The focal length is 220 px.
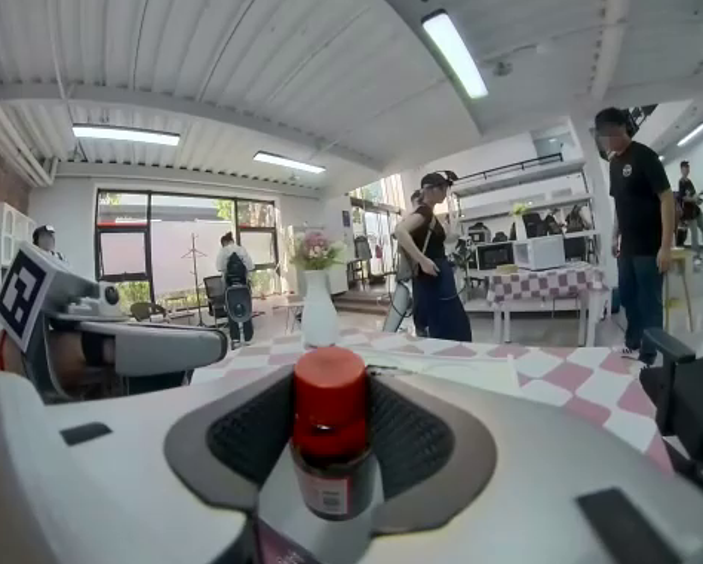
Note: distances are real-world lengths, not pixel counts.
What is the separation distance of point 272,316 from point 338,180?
3.218 meters

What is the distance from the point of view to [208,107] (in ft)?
5.651

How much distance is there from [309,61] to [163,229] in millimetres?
3587

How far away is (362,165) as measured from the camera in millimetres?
3668

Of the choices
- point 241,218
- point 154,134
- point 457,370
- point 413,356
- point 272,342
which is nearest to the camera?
point 457,370

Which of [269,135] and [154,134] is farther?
[269,135]

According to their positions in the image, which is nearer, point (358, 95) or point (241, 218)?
point (358, 95)

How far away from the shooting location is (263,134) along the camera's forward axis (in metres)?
2.299

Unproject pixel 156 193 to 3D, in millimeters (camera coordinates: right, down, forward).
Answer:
(-3467, -1492, 2913)

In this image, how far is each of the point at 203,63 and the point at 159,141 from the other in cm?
105.1

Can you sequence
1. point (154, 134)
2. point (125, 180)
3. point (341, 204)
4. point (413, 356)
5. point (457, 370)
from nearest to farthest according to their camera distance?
point (457, 370), point (413, 356), point (154, 134), point (125, 180), point (341, 204)

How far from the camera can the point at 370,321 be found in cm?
379.8

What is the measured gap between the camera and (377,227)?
19.053 feet

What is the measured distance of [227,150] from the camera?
2801 millimetres

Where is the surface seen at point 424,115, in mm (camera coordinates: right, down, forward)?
(1067, -2246, 2515)

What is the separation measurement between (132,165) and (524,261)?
5.387 m

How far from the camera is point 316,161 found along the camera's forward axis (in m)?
3.542

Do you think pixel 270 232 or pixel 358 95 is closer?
pixel 358 95

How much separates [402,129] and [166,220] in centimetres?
430.2

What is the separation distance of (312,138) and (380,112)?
1079 mm

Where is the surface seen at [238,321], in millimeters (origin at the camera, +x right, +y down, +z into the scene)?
(-1446, 537, 2666)

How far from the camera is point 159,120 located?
1689 mm

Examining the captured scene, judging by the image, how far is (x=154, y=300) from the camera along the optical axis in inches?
120.83
